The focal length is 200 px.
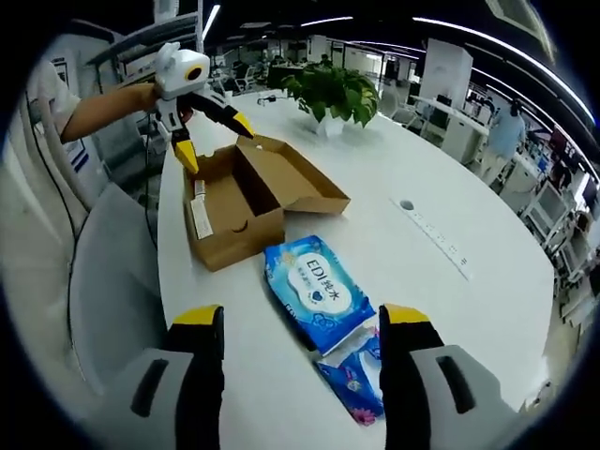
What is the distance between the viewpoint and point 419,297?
0.969 feet

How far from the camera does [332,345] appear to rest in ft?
0.700

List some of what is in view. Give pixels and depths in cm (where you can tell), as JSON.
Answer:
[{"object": "floral blue tissue pack", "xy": [358, 377], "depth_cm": 17.6}, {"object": "blue wet-wipe pack", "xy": [314, 286], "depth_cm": 27.3}, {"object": "grey chair", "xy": [103, 281]}, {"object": "green potted plant", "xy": [328, 89], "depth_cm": 55.2}, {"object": "white table", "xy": [394, 244], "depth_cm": 37.9}, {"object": "open brown cardboard shoe box", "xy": [253, 197], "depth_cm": 44.8}]

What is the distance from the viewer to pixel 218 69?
13.117 feet

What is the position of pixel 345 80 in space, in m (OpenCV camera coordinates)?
(0.151, -0.483, 0.537)

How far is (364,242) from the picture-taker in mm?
383

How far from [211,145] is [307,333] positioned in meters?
0.734

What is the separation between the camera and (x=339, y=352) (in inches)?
8.45

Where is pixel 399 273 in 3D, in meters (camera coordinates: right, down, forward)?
(0.187, 0.098, 0.332)

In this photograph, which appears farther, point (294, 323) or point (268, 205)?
point (268, 205)

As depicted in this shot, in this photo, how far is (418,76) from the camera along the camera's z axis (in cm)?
361.0

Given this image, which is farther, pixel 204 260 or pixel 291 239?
pixel 291 239

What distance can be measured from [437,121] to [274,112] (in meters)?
4.347

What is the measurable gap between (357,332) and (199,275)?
0.935 ft

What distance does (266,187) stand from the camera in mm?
359

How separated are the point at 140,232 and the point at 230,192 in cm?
25.6

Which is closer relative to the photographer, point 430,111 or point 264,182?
point 264,182

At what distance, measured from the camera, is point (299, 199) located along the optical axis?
0.312m
